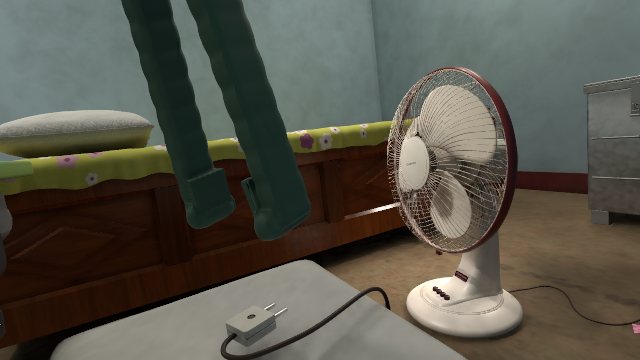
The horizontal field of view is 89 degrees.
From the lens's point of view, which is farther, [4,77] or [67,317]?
[4,77]

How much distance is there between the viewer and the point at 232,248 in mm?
1059

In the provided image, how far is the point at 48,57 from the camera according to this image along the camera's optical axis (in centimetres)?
203.6

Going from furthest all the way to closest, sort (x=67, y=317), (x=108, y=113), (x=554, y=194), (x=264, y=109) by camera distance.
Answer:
1. (x=554, y=194)
2. (x=108, y=113)
3. (x=67, y=317)
4. (x=264, y=109)

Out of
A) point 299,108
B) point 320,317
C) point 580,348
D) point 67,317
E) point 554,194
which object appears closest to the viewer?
point 320,317

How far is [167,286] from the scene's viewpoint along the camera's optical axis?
0.970 m

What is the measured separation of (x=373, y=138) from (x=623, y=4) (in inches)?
58.15

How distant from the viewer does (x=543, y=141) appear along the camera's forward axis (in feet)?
6.619

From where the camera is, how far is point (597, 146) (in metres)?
1.324

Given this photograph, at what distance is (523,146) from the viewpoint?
6.980 feet

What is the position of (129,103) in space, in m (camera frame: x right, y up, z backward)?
(-1.311, 0.526, -2.256)

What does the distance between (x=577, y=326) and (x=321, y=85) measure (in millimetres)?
2568

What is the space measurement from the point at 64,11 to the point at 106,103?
59.1 cm

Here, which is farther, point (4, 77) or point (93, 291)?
point (4, 77)

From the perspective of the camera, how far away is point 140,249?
0.945m

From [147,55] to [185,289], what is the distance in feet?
3.011

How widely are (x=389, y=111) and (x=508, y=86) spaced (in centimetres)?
117.9

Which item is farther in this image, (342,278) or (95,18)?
(95,18)

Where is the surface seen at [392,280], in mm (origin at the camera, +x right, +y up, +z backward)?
(241, -333, -1088)

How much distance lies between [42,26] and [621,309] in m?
2.999

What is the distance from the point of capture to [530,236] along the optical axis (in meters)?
1.328

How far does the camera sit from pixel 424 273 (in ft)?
3.645

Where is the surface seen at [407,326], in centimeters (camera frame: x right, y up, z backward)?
(7.4, -12.3, -27.6)
